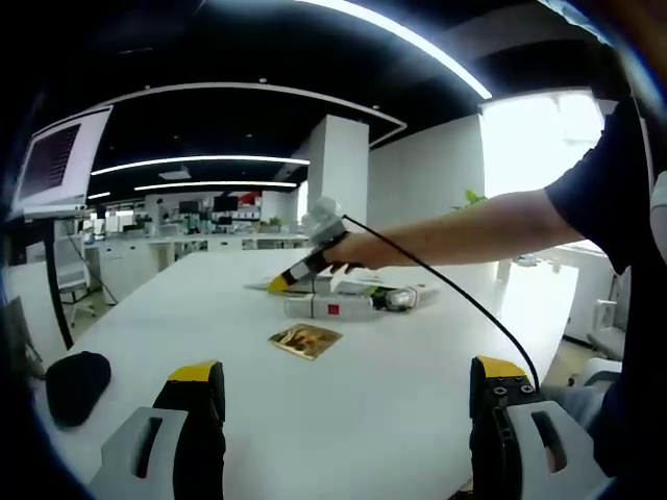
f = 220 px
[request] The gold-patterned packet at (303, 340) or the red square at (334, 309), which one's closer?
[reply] The gold-patterned packet.
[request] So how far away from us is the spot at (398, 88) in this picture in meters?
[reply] About 2.075 m.
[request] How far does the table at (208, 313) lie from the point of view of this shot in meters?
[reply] About 0.277 m.
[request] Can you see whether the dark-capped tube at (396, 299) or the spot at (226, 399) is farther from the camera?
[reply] The dark-capped tube at (396, 299).
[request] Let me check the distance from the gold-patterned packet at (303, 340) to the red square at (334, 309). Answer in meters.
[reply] About 0.073 m.
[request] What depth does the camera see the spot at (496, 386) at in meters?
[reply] About 0.062 m.
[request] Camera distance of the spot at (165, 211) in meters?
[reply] About 4.061 m.
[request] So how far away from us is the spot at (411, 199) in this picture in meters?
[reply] About 3.203 m.
